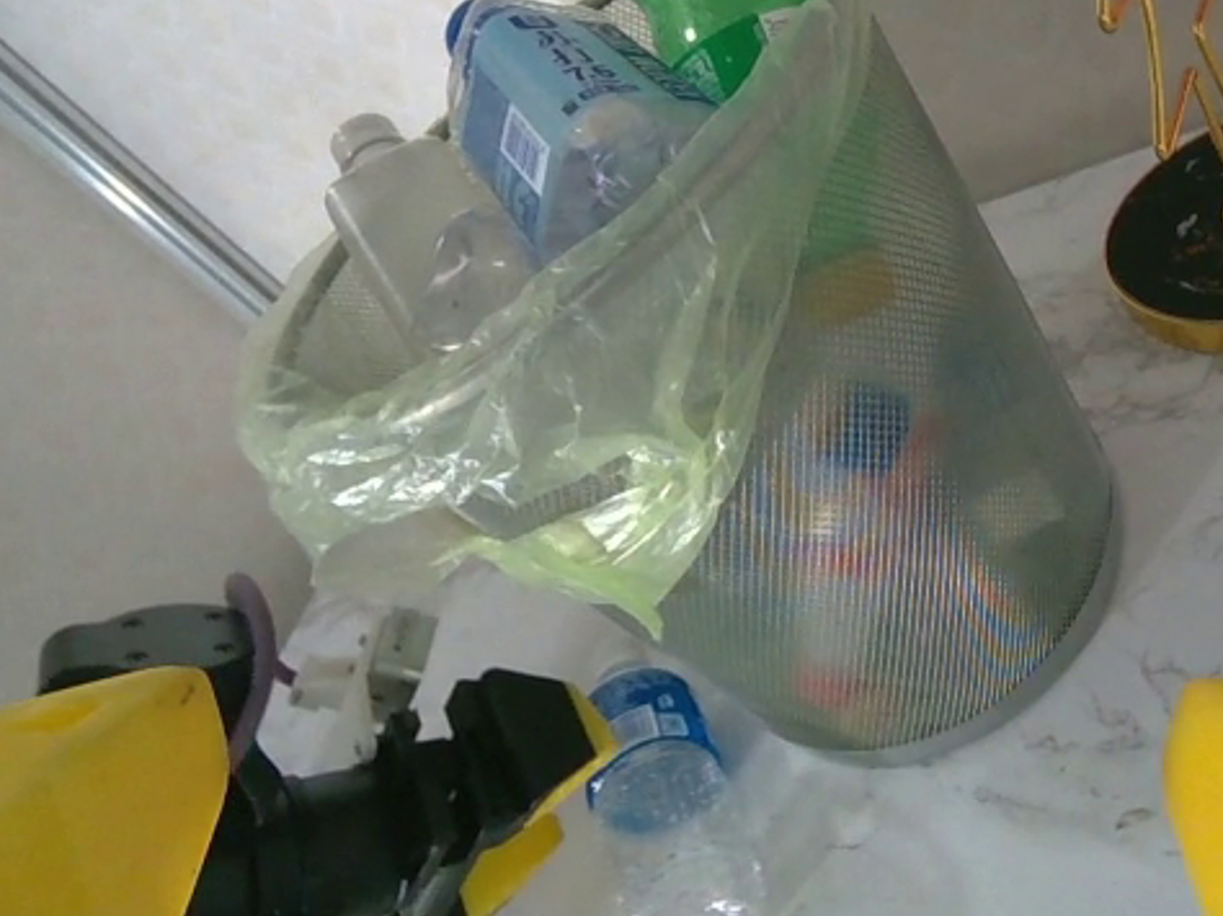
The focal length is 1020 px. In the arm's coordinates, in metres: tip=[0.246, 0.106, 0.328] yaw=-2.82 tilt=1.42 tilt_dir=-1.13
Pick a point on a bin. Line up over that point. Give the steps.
Bin: at (948, 486)
Where the gripper would land: below the image
Error right in the image ~ -0.023 m
Error up in the image ~ 0.196 m
Image right, in the arm's axes = (cos(yaw), sin(yaw)) = (cos(-2.82), sin(-2.82)) = (-0.949, -0.316)
Image up, in the arm's axes = (-sin(yaw), cos(yaw)) = (0.316, -0.949)
Move = error right * image right + error up * image up = -0.023 * (-0.949, -0.316) + 0.196 * (0.316, -0.949) = (0.084, -0.179) m
New position = tip + move = (0.246, 0.106) + (0.084, -0.179) = (0.330, -0.073) m
Length of the move = sqrt(0.084**2 + (-0.179)**2) = 0.198 m
Lined up to begin with (within 0.02 m)? 0.198 >= 0.02, so no
